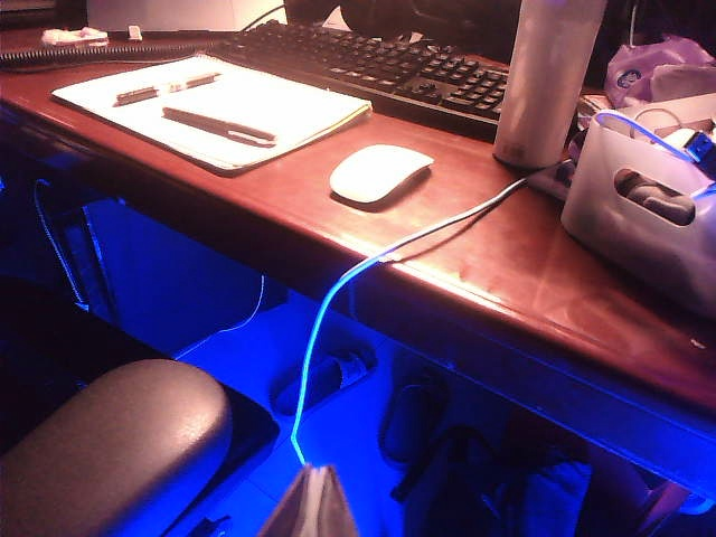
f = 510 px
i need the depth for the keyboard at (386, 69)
approximately 25.1 inches
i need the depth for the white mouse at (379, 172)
approximately 17.3 inches
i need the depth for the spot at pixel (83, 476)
approximately 10.5 inches
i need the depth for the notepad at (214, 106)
approximately 21.9 inches
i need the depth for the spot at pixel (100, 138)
approximately 19.2 inches
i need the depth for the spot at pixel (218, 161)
approximately 17.7 inches
